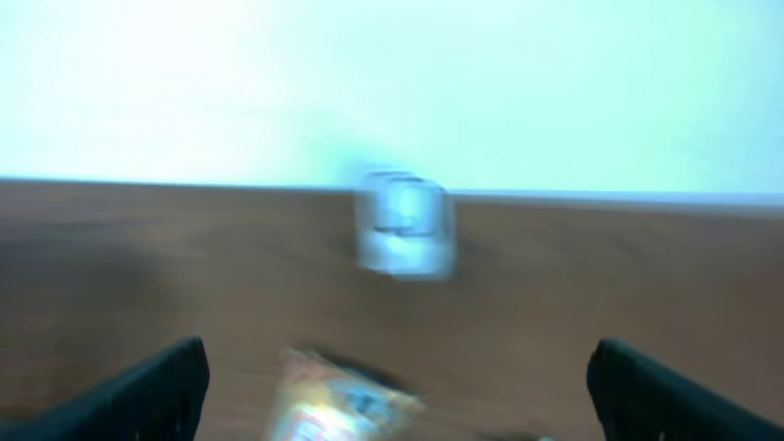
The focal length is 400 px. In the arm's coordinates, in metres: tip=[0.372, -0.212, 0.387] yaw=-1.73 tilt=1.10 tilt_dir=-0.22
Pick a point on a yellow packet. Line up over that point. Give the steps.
Yellow packet: pixel (342, 398)
Where the gripper would land: below the picture
Error right in the picture ≈ -0.011 m
Error up in the picture ≈ 0.074 m
Picture right, in the arm's axes = (cos(yaw), sin(yaw)) = (cos(-1.73), sin(-1.73)) = (-0.159, -0.987)
Picture up, in the arm's axes = (-sin(yaw), cos(yaw)) = (0.987, -0.159)
Move = error right * picture right + error up * picture up = -0.011 * (-0.159, -0.987) + 0.074 * (0.987, -0.159) = (0.075, -0.001) m
Goal = tip + move = (0.372, -0.212) + (0.075, -0.001) = (0.447, -0.213) m
Distance to move = sqrt(0.075^2 + (-0.001)^2) = 0.075 m
Lined up to begin with (within 0.02 m)? 0.075 >= 0.02, so no
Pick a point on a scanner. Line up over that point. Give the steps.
Scanner: pixel (406, 223)
Where the gripper would land: below the picture
Error right in the picture ≈ 0.055 m
Error up in the picture ≈ 0.282 m
Picture right, in the arm's axes = (cos(yaw), sin(yaw)) = (cos(-1.73), sin(-1.73)) = (-0.159, -0.987)
Picture up, in the arm's axes = (-sin(yaw), cos(yaw)) = (0.987, -0.159)
Move = error right * picture right + error up * picture up = 0.055 * (-0.159, -0.987) + 0.282 * (0.987, -0.159) = (0.270, -0.099) m
Goal = tip + move = (0.372, -0.212) + (0.270, -0.099) = (0.642, -0.311) m
Distance to move = sqrt(0.270^2 + (-0.099)^2) = 0.288 m
Lined up to begin with (within 0.02 m)? 0.288 >= 0.02, so no
